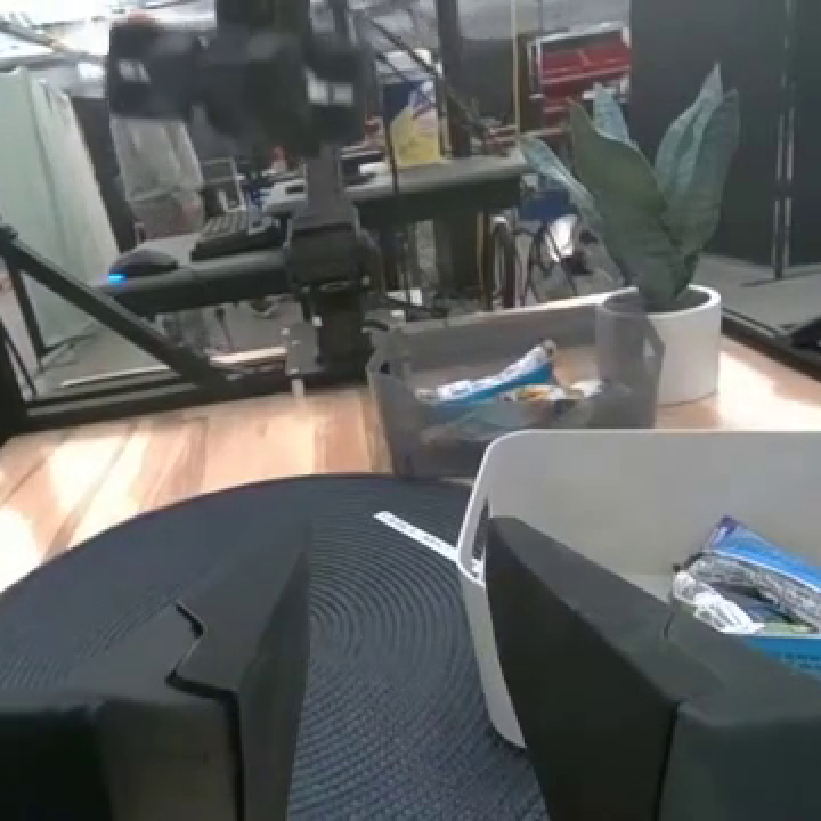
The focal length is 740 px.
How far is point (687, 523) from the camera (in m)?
0.365
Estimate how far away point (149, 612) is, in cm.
43.2
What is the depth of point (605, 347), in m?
0.601
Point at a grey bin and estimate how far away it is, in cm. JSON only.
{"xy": [436, 352], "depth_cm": 69.0}
